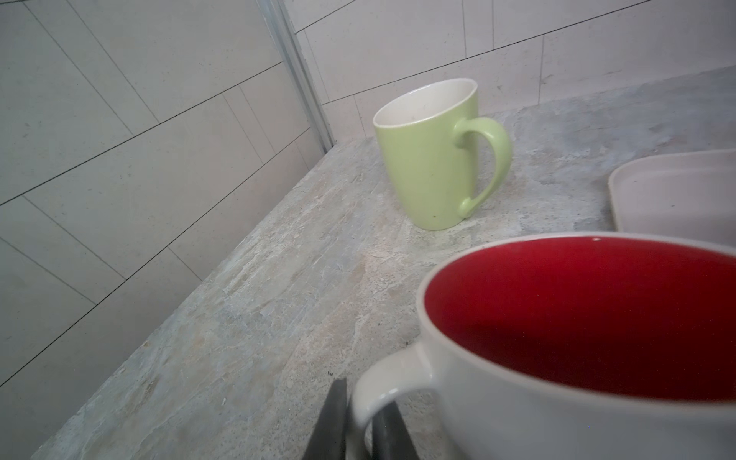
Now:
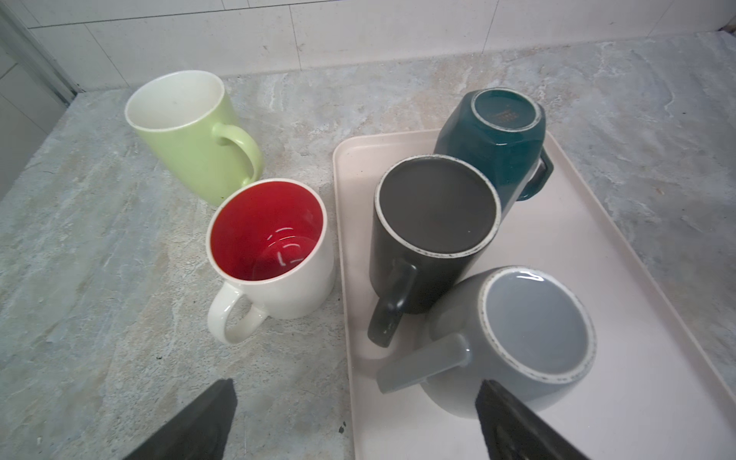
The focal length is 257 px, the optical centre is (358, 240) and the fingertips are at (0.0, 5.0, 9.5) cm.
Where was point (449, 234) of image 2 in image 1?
out of view
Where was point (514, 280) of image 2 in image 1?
out of view
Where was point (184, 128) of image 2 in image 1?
[426, 121]
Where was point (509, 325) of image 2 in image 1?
out of view
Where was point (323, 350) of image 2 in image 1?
out of view
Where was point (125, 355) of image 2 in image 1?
[303, 354]
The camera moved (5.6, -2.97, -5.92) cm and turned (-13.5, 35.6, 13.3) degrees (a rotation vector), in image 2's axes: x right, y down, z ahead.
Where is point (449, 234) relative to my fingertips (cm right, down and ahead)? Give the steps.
Match in image 1: out of view, so can't triangulate
Estimated depth ≈ 15.1 cm
Right of the camera = (x - centre x) * depth / focal length = (449 - 358) * 15.1 / 257 = 5.3 cm
Down from the camera = (y - centre y) * depth / focal length = (234 - 240) * 15.1 / 257 = -0.4 cm
Offset = (right, down, depth) - fingertips = (5.3, -0.4, 15.1) - (0.0, 5.0, 9.5) = (5.3, -5.4, 5.6) cm
Between the fingers? no
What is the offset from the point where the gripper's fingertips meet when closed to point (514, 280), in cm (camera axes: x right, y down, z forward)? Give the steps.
Match in image 1: out of view, so can't triangulate
Estimated depth ≈ 12.8 cm
Right of the camera ≈ 7.8 cm
Down from the camera ≈ 1.8 cm
Offset = (right, down, depth) - fingertips = (7.8, 1.8, 12.8) - (0.0, 5.0, 9.5) = (7.8, -3.2, 3.3) cm
Between the fingers? no
